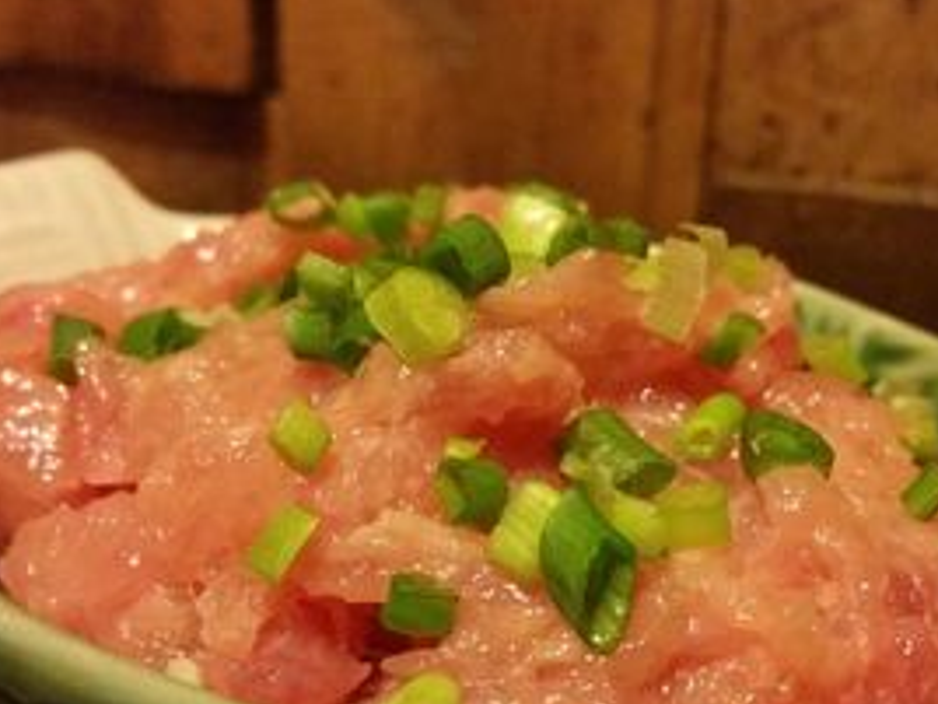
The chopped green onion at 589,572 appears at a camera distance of 25.2 cm.
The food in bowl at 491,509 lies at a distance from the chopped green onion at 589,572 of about 1.6 cm.
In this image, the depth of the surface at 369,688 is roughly 25.9 cm.
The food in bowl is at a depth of 26.4 cm.
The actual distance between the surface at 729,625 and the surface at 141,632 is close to 6.1 cm.
